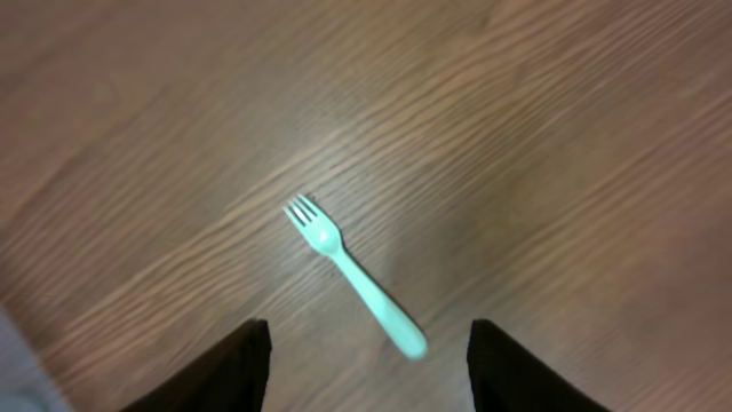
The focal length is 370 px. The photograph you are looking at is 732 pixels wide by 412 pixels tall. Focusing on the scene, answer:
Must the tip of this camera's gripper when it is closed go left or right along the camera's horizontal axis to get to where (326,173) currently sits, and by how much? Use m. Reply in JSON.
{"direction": "left", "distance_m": 0.030}

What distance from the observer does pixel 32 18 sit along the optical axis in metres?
0.329

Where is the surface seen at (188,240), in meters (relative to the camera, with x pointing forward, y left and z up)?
(0.314, 0.149, -0.031)

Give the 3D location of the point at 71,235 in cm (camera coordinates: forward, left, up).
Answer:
(32.0, 25.4, -2.7)

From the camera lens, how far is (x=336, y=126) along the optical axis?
1.020ft

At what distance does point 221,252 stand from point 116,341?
0.120m

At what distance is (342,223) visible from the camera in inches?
12.11

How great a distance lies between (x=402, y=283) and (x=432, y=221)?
5.6 cm

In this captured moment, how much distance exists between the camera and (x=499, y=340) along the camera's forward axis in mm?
78

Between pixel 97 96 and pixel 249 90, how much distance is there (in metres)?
0.137

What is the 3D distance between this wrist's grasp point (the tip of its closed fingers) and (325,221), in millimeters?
211

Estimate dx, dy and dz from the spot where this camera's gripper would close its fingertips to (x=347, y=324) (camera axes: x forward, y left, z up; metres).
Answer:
(0.210, 0.013, -0.064)

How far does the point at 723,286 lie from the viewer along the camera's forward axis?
11.35 inches

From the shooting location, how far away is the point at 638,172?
296mm

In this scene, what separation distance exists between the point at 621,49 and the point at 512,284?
0.692ft

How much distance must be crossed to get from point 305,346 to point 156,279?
140 millimetres

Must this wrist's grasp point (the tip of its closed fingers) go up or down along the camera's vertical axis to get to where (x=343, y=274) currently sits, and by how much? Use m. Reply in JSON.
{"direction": "down", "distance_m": 0.022}

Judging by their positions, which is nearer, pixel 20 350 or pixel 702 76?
pixel 702 76

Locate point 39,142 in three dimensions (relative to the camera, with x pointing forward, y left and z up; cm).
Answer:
(32.5, 28.6, 5.5)

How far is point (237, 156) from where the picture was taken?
0.315 m

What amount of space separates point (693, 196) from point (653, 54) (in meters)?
0.119

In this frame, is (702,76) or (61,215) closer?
(702,76)

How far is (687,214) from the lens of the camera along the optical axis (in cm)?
29.2

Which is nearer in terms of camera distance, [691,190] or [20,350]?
[691,190]

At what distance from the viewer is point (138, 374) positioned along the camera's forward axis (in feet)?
1.026
